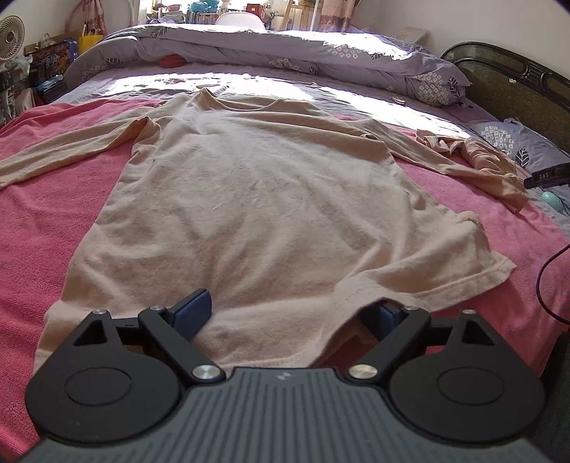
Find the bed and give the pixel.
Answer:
(356, 86)

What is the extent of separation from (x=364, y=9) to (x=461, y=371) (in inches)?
107.37

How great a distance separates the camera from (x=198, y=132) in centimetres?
32.6

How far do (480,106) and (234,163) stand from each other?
1522 millimetres

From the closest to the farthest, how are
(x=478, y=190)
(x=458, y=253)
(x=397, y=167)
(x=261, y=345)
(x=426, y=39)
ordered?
(x=261, y=345) → (x=458, y=253) → (x=397, y=167) → (x=478, y=190) → (x=426, y=39)

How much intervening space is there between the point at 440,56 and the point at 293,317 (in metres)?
1.995

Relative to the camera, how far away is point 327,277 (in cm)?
17.2

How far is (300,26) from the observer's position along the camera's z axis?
1.833 meters

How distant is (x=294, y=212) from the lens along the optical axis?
0.730ft

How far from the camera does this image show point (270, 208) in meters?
0.222

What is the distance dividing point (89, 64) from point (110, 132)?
79.9cm

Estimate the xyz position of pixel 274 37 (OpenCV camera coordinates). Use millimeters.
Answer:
(-44, -747, 824)

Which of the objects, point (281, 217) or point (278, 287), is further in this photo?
point (281, 217)

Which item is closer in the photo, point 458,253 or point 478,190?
point 458,253

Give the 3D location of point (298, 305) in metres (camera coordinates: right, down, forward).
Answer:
(0.007, 0.042, 0.148)

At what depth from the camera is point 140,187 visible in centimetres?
20.8

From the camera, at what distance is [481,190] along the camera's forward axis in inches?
15.40

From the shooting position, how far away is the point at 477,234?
192 millimetres
